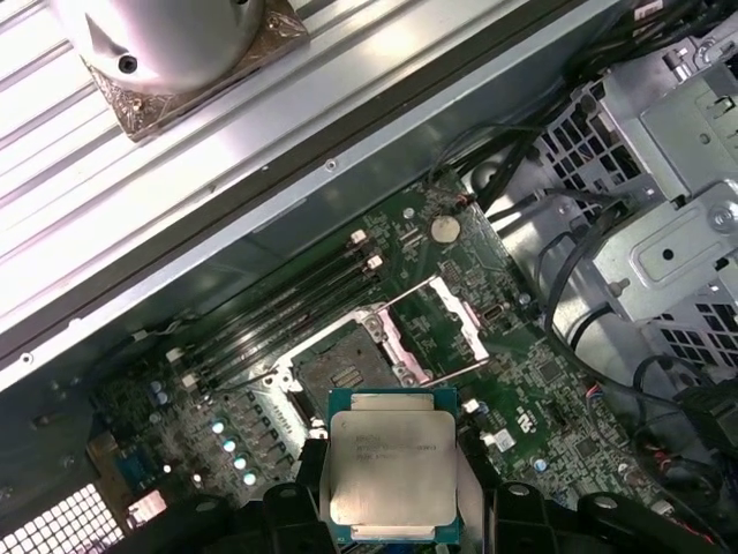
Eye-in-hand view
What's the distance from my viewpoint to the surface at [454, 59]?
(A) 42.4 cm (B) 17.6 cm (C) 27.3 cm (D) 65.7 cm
B
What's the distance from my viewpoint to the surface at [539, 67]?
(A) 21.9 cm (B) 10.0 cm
A
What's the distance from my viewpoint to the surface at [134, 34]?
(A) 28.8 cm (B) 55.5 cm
A
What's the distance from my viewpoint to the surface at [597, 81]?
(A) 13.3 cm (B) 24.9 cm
B
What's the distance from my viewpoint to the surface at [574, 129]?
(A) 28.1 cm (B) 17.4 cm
A
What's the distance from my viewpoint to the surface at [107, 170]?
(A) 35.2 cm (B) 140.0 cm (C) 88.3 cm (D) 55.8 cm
A
